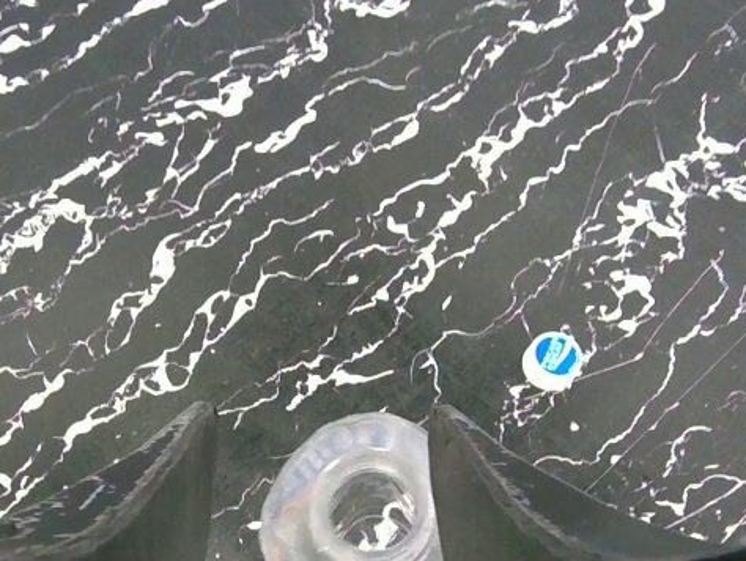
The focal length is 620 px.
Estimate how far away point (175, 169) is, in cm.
42.4
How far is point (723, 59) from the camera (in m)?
0.447
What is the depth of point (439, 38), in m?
0.464
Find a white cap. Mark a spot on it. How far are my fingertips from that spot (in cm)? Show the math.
Where the fingertips would meet: at (326, 424), depth ≈ 14.9 cm
White cap: at (553, 360), depth ≈ 34.4 cm
Forward = object depth - fingertip depth = 34.4 - 14.9 = 19.5 cm
Right of the fingertips ≈ 12.5 cm
Down from the fingertips ≈ -1.0 cm
Distance = √(forward² + right² + down²) = √(19.5² + 12.5² + (-1.0)²) = 23.2 cm
